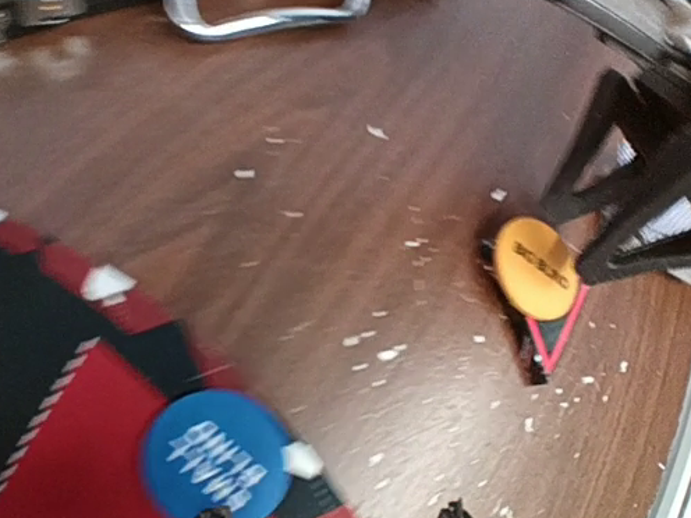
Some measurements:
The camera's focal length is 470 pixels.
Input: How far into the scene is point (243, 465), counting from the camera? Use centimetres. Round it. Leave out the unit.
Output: 14
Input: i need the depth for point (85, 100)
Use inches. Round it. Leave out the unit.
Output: 7
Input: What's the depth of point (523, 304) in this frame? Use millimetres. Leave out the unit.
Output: 191
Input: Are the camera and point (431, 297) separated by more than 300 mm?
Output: No
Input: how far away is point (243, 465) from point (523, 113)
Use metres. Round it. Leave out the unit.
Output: 0.24
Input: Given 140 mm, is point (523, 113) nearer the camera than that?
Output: No
